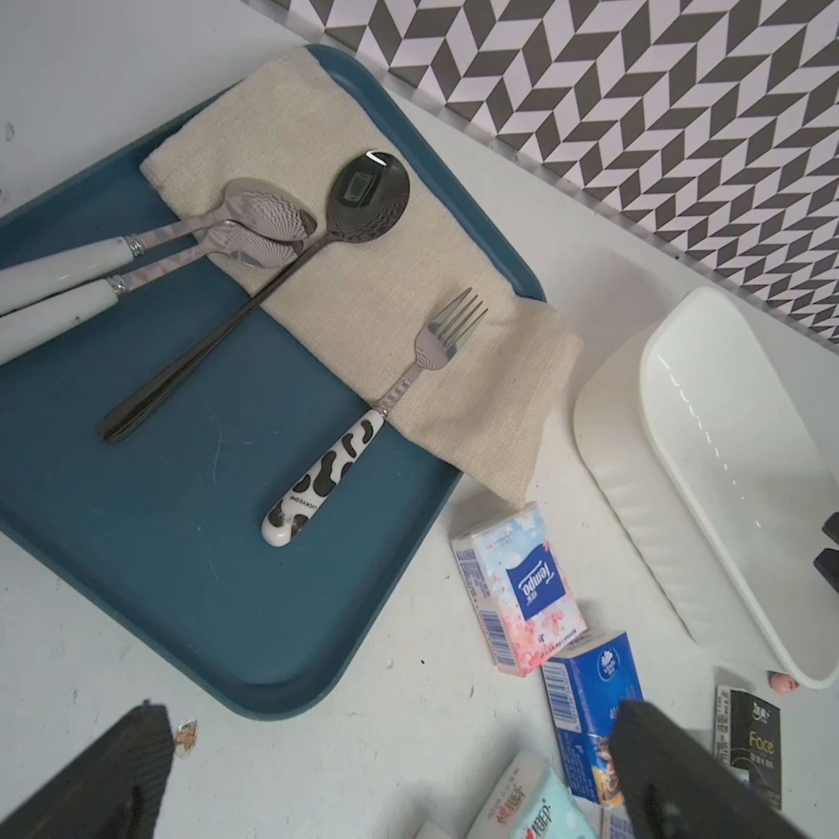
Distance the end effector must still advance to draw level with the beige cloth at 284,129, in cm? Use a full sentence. The approach-axis offset between the TCP and the beige cloth at 284,129 is 26.5 centimetres.
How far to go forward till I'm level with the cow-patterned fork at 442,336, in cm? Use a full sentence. The gripper's remaining advance to be level with the cow-patterned fork at 442,336 is 22.1 centimetres.
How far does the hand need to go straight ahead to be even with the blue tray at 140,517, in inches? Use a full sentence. In the gripper's forward direction, the gap from the tips to the blue tray at 140,517 measures 4.2 inches.
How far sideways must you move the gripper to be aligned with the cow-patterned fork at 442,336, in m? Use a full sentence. The left/right displacement of the cow-patterned fork at 442,336 relative to the tool tip is 0.051 metres to the right.
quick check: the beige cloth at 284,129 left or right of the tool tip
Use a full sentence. For alignment with the beige cloth at 284,129, the direction of travel is left.
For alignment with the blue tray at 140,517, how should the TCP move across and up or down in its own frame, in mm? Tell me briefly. Move 96 millimetres to the left and 33 millimetres down.
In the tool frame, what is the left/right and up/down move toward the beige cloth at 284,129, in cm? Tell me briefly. Move 4.4 centimetres to the left and 11.7 centimetres up.
